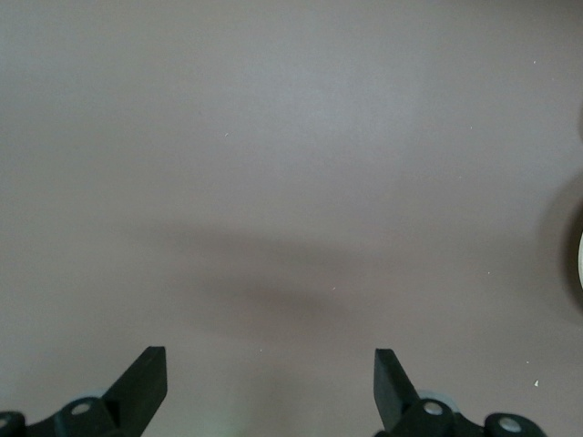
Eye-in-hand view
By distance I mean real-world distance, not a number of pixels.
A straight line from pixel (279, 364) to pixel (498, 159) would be 484mm long.
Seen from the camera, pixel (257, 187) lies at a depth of 545mm.
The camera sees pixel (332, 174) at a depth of 541mm.
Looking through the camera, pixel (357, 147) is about 535mm away.
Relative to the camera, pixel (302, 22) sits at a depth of 505mm.
